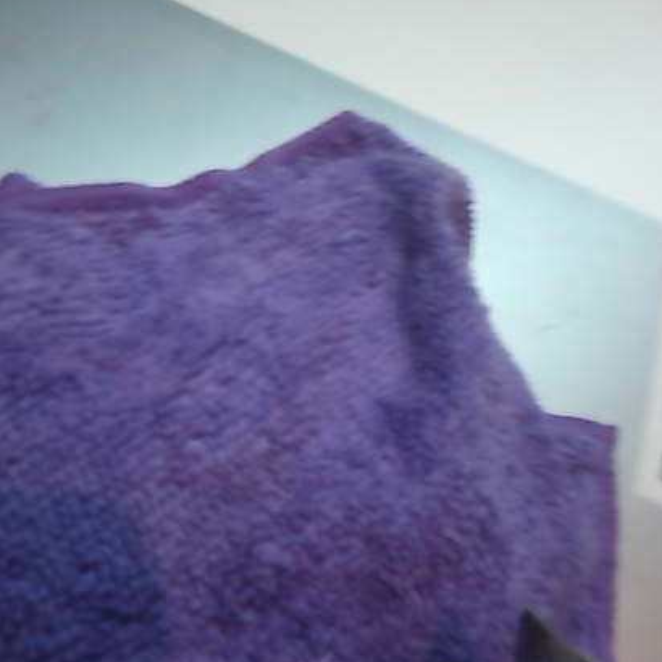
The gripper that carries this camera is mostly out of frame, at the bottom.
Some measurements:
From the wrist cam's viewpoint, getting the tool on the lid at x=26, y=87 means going up.
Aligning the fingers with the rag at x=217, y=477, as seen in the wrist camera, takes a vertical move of 6 mm up.
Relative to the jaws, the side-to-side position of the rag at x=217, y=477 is 3 mm to the left.
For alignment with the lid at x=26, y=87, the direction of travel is left.
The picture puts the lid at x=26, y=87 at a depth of 204 mm.
